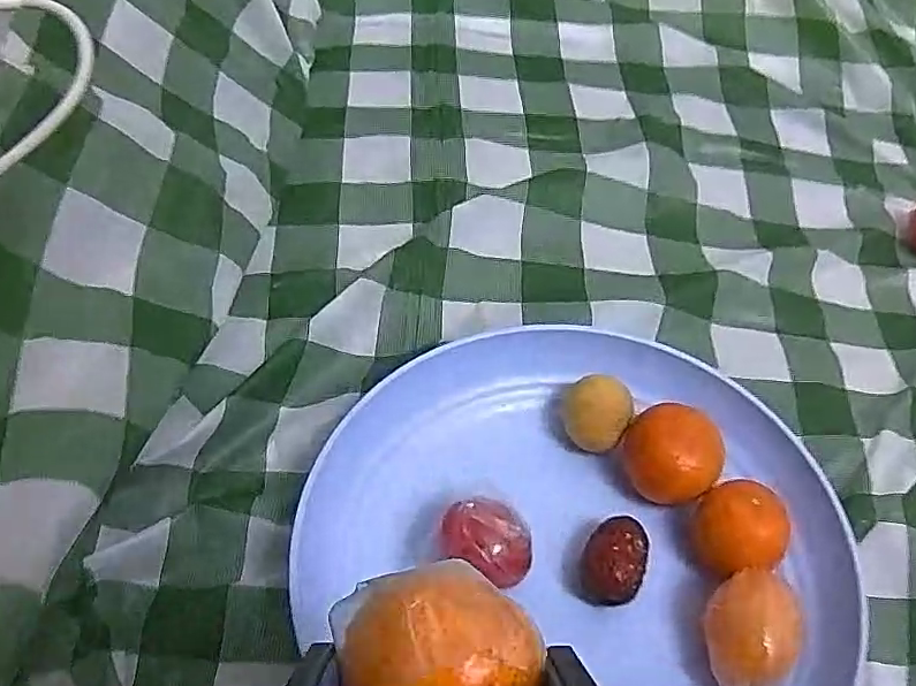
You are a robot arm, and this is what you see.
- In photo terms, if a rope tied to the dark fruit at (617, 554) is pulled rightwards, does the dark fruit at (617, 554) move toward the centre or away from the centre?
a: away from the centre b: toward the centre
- a: away from the centre
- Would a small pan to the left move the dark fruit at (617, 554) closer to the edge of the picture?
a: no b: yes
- b: yes
